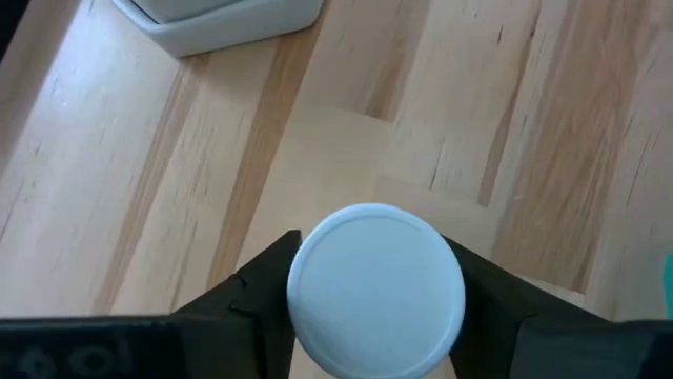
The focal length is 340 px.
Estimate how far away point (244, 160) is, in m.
0.142
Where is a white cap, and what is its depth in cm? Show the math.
Location: (376, 287)
Endpoints: (287, 291), (464, 291)
Size in pixels = 464 − 287 = 177 px
Actual size ≈ 3.5 cm
Distance from the camera = focal length × actual size ÷ size in pixels = 340 × 3.5 ÷ 177 = 6.7 cm
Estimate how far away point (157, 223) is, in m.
0.141
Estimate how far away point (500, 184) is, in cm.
13.4
